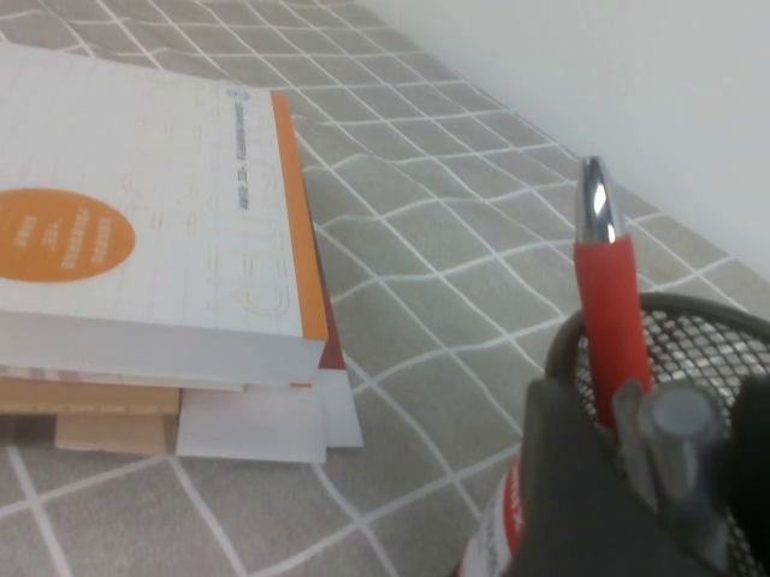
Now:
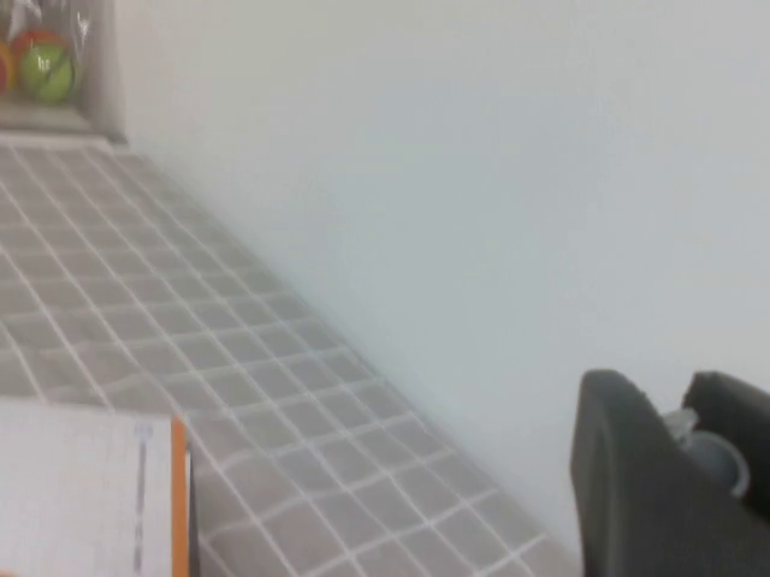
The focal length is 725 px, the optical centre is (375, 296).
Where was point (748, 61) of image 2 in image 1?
out of view
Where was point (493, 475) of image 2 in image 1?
[658, 201]
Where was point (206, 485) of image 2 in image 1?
[318, 181]
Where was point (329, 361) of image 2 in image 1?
[447, 91]
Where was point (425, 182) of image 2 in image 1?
out of view
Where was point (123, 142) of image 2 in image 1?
out of view
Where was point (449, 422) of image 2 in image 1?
[600, 146]
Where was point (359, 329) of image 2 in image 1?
[482, 56]
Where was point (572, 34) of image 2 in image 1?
out of view
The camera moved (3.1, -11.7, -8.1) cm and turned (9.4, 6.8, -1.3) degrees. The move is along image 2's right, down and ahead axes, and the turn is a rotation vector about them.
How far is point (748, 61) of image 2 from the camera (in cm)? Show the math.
Match in image 1: out of view, so can't triangulate
Depth ~ 37.9 cm
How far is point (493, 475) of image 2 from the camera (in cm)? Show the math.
Match in image 1: (658, 201)
Lens distortion: small
Without the rotation = (658, 201) rotated by (-9.4, -6.8, 1.3) degrees = (562, 327)
Parallax in y = 327 - 475 = -148 px
Pixels from centre = 327 - 296 = 31 px
Depth = (focal length * move down - pixels from centre * move ahead) / parallax = (725 * (-11.7) - 31 * (-8.1)) / (-148) = (-8482.5 - (-251.1)) / (-148) = -8231.4 / (-148) = 55.6 cm
